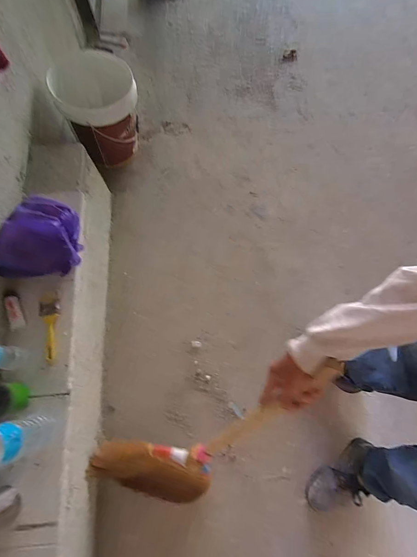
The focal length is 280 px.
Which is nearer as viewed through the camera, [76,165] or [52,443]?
[52,443]

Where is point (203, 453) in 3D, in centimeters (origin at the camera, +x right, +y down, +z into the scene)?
(-1.1, 40.9, 65.8)

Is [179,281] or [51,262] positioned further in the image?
[179,281]

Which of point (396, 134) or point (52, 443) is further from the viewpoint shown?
point (396, 134)

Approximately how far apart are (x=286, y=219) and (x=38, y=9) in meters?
1.26

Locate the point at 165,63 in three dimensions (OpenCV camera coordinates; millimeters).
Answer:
(-218, -1095, 1402)

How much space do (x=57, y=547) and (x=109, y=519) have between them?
0.20 meters

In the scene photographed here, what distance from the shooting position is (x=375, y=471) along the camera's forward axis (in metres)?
0.72

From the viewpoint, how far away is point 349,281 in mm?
1094

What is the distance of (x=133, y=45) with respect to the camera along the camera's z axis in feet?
4.61

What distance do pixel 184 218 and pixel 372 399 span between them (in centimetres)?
95.5

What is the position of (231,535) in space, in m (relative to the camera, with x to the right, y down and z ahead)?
(0.068, 0.777, 0.855)

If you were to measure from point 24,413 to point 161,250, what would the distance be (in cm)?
68.8

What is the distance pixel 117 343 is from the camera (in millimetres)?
1007

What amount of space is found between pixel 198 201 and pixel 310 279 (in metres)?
0.57

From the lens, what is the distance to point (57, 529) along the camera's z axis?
614 mm

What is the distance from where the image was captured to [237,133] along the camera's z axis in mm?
1333

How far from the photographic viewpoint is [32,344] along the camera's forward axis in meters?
0.73

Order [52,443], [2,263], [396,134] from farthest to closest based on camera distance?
[396,134], [2,263], [52,443]

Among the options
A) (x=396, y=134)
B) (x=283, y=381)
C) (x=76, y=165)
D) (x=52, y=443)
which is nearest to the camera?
(x=283, y=381)

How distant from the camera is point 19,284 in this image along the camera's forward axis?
0.78 meters

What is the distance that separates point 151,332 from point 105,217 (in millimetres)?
488

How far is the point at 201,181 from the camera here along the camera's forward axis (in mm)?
1253
